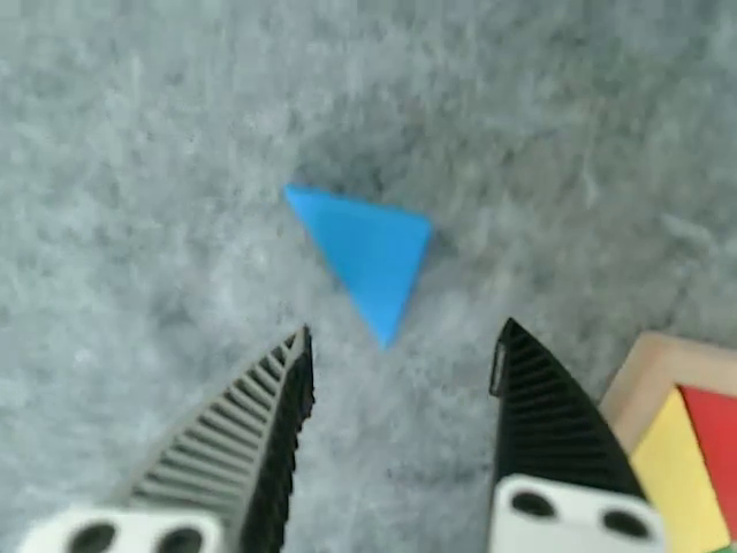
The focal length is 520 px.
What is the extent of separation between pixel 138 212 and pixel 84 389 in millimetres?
56

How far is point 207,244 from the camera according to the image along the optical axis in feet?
0.431

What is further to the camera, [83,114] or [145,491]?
[83,114]

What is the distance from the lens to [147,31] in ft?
0.379

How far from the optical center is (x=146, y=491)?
80 mm

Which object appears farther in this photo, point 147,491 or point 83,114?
point 83,114

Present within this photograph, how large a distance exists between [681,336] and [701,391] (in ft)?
0.049

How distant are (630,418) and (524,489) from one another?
8.5 centimetres

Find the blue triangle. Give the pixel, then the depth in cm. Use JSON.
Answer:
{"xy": [364, 257], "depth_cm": 13.0}

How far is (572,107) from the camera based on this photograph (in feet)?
0.386

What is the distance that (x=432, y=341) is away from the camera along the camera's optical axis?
0.140 meters

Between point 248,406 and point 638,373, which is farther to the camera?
point 638,373

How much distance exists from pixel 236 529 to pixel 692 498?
0.134 m

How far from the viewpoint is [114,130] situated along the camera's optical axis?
123mm

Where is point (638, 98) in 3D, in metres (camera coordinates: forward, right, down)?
(0.116, 0.062, -0.039)

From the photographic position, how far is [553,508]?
7.0 centimetres

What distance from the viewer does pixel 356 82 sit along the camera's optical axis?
11.7 cm

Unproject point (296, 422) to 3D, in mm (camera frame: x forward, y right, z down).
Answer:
(110, -13, 31)
